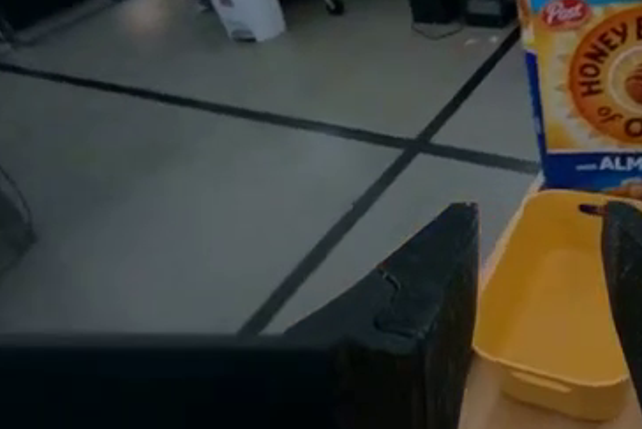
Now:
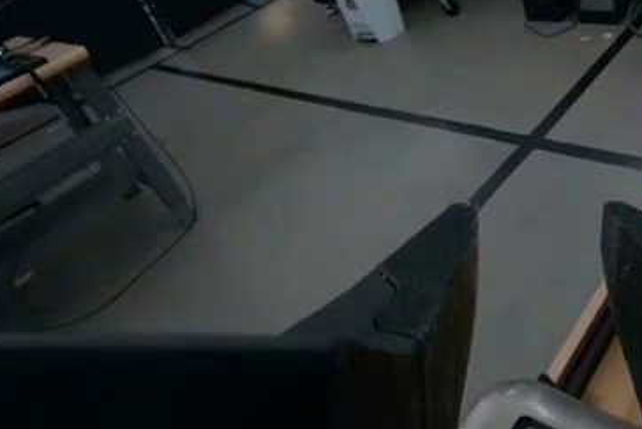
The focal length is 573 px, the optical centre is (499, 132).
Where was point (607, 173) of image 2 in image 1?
[492, 177]
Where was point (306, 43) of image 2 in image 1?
[174, 40]
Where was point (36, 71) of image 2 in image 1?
out of view
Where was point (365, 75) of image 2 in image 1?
[241, 76]
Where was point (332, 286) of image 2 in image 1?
[200, 306]
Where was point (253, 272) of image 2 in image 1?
[106, 296]
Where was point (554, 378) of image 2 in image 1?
hidden
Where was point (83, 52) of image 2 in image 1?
out of view
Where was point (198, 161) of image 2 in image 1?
[41, 172]
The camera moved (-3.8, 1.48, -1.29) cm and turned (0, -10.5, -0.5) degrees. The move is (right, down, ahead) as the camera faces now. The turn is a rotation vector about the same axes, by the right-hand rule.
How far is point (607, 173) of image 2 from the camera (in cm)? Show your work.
In image 1: (492, 177)
Lens distortion: small
Without the rotation = (492, 177) rotated by (0, 10.5, 0.5) degrees = (598, 178)
Shift in x = 598 - 607 = -9 px, too small to triangulate
Estimated depth ≈ 206.4 cm
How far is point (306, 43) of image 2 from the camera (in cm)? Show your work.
In image 1: (174, 40)
Lens distortion: small
Without the rotation = (174, 40) rotated by (0, 10.5, 0.5) degrees = (302, 45)
Shift in x = 302 - 306 = -4 px, too small to triangulate
Estimated depth ≈ 396.4 cm
